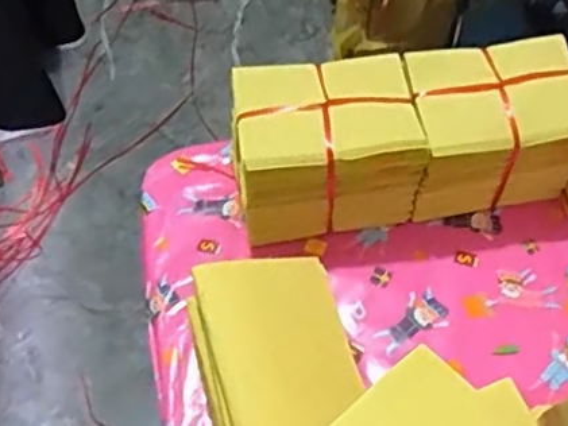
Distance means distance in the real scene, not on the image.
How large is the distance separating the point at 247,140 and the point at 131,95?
1.190 metres

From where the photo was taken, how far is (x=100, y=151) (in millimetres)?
1719

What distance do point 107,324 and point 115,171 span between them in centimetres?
34.7

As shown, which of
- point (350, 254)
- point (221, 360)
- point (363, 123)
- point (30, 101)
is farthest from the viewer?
point (30, 101)

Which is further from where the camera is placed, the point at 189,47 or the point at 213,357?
the point at 189,47

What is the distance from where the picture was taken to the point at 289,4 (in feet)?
6.328

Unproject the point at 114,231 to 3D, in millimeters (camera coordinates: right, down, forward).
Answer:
(-356, 38, 1599)

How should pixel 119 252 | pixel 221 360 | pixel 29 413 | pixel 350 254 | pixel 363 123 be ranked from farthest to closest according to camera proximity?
pixel 119 252
pixel 29 413
pixel 350 254
pixel 363 123
pixel 221 360

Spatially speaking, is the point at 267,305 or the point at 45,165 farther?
the point at 45,165

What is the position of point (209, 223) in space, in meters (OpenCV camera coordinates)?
(-0.075, 0.010, 0.774)

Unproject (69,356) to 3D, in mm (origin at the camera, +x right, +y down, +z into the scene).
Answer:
(-418, 280, 1493)

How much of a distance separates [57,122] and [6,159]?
14.4cm

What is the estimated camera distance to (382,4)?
5.085 ft

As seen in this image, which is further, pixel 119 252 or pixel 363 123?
pixel 119 252

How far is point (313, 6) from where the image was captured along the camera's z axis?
1922 millimetres

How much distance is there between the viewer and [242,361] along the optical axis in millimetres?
574

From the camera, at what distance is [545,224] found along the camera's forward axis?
0.770m

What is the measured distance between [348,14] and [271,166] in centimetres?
118.4

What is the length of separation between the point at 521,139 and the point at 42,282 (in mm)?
1147

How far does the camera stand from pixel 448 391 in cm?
49.1

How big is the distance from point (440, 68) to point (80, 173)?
1165mm

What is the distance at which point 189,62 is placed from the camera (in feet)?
6.057

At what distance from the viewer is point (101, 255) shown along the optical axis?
1.579 metres
